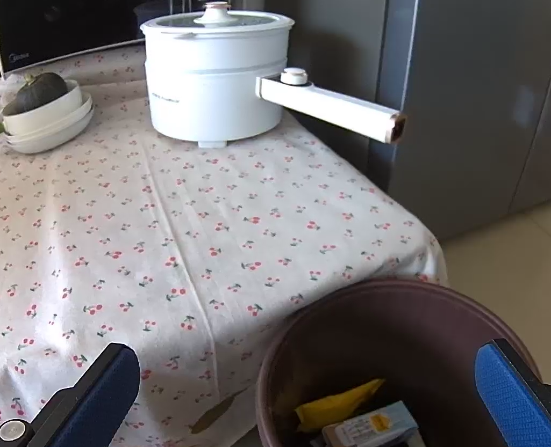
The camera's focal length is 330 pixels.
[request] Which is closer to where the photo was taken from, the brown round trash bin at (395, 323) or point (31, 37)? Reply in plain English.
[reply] Looking at the brown round trash bin at (395, 323) and point (31, 37), what sits nearer the lens is the brown round trash bin at (395, 323).
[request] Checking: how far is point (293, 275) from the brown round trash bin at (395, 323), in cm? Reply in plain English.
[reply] A straight line from point (293, 275) to the brown round trash bin at (395, 323) would be 14.9 centimetres long.
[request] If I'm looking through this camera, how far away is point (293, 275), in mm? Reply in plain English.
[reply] The camera is separated from point (293, 275) by 328 millimetres.
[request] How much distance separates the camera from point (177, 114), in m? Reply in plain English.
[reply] From where the picture was taken, point (177, 114) is about 0.512 metres away.
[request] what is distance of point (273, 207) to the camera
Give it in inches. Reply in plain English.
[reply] In this image, the depth of point (273, 207) is roughly 16.0 inches.
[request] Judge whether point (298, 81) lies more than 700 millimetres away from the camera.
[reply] No.
